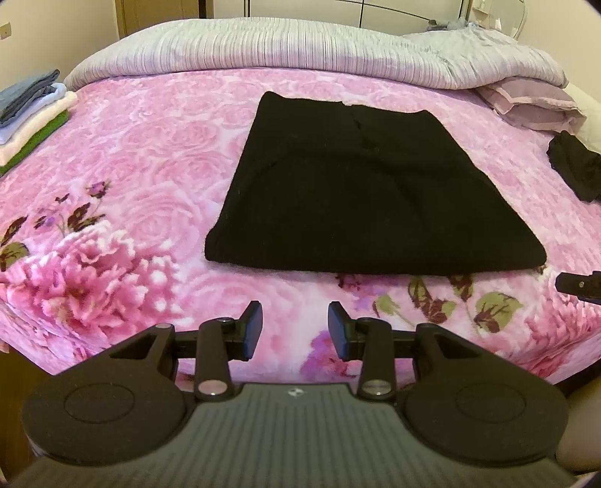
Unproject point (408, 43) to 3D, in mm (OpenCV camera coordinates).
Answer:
(455, -788, 846)

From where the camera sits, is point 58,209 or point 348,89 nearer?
point 58,209

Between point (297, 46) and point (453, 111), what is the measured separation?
1.657 ft

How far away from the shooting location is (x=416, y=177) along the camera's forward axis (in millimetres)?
358

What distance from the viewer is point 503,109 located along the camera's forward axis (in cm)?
69.8

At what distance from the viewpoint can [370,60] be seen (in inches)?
28.00

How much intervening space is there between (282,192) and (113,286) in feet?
0.707

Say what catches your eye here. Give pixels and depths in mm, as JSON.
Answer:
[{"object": "pink floral blanket", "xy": [150, 180], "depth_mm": 359}]

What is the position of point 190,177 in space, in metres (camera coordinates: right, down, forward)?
(-0.147, -0.088, 0.367)

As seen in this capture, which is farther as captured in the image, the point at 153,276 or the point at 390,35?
the point at 390,35

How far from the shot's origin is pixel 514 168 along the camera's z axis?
0.488m

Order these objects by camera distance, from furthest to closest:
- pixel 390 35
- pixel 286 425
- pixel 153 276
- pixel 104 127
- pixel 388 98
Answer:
pixel 390 35 → pixel 388 98 → pixel 104 127 → pixel 153 276 → pixel 286 425

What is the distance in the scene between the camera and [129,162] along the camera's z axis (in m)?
0.391

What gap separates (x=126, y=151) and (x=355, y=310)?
0.454m

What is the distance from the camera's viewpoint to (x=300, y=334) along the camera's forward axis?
0.234 m

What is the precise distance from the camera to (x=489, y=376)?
54 millimetres

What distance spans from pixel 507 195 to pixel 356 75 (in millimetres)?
590

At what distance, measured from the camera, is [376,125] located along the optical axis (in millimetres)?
496
